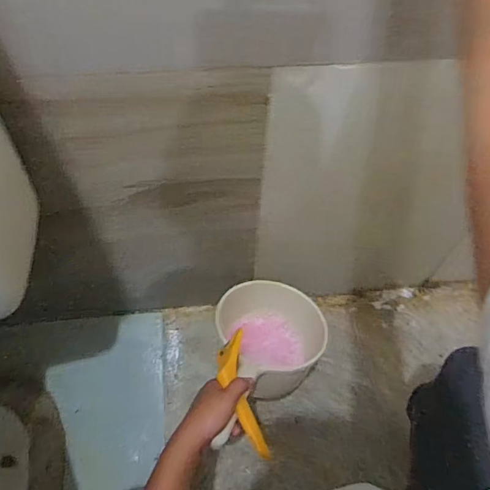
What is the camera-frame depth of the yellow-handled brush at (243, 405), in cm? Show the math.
Edges: (235, 331), (263, 458)
Real span across the view ~ 16.5 cm
Apparent span = sqrt((263 - 235)**2 + (458 - 331)**2) = 130 px
Focal length ~ 460 px
Distance from the camera = focal length * real span / apparent span = 460 * 16.5 / 130 = 58.4 cm
